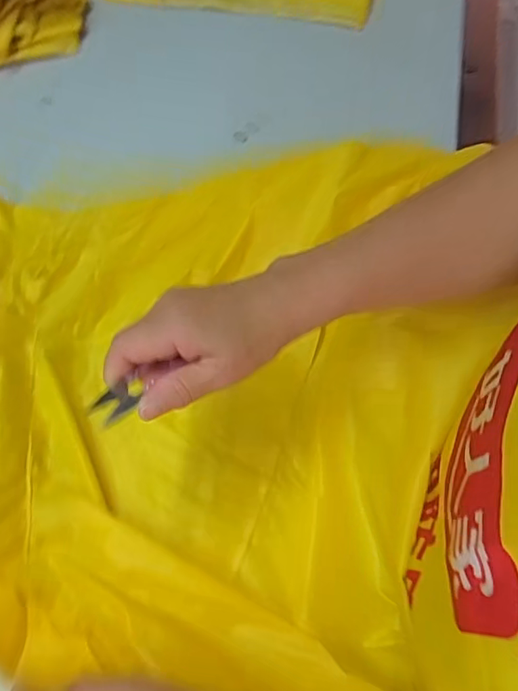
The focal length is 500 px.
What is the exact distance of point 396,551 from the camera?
0.384m

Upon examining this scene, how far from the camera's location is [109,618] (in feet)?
1.041

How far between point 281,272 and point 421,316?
0.138 m

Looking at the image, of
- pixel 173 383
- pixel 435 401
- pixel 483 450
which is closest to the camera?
pixel 483 450

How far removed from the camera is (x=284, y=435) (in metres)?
0.433

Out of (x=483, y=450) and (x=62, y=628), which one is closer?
(x=483, y=450)

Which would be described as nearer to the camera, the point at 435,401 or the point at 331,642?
the point at 331,642

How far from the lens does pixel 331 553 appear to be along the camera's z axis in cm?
38.9

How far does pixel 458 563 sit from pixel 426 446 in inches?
6.15

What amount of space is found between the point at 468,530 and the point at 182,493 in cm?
23.0

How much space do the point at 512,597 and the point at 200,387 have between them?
0.615ft

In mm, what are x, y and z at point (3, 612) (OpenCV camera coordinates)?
(-171, 179, 285)

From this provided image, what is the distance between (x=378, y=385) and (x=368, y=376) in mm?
11

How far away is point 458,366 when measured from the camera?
39.9 cm

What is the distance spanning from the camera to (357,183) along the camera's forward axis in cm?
50.7

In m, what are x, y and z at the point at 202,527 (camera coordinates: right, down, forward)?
(-0.047, 0.155, 0.388)

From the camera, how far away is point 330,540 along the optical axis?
0.393 m

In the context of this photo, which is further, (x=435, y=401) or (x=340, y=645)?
(x=435, y=401)

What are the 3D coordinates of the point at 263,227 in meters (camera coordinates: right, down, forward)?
(0.000, -0.094, 0.496)

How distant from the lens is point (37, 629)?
311mm

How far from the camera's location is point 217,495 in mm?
403

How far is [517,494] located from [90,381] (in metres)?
0.342

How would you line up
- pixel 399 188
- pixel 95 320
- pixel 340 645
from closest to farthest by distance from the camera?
pixel 340 645 → pixel 95 320 → pixel 399 188
